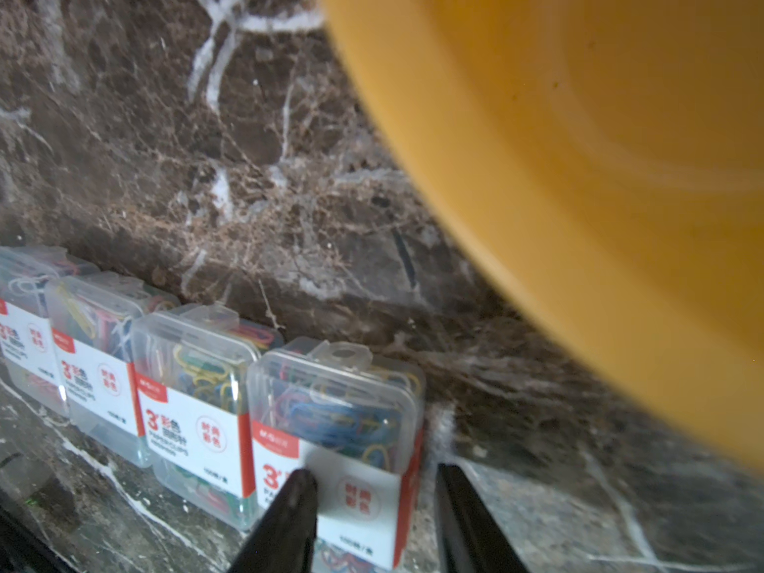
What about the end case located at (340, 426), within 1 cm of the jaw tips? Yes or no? No.
